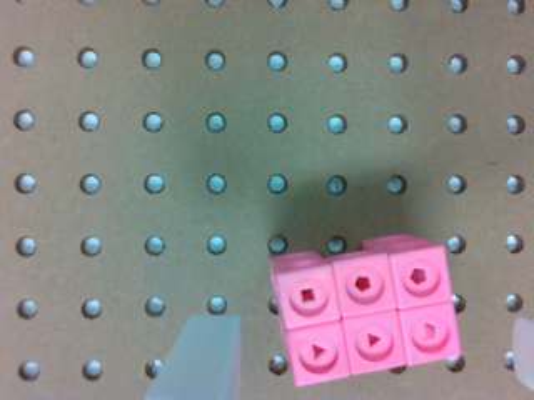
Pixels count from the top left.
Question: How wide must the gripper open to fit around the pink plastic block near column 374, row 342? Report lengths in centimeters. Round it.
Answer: 2

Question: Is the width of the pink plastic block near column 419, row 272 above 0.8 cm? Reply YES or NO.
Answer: YES

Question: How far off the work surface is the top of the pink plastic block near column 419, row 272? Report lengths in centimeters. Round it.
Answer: 4

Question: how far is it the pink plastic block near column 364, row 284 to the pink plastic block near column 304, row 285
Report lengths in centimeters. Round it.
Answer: 2

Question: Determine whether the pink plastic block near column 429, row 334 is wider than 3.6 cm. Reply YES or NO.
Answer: NO

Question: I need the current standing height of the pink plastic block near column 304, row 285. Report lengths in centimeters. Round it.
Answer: 4

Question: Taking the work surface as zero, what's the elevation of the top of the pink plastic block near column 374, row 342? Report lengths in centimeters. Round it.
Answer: 4

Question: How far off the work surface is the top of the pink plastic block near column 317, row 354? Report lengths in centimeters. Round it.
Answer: 4

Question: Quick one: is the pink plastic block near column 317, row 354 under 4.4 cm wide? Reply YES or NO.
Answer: YES

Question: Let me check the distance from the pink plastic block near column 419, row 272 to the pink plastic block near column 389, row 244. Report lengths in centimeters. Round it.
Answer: 2

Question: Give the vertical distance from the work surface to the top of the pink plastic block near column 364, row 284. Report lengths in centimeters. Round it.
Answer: 4

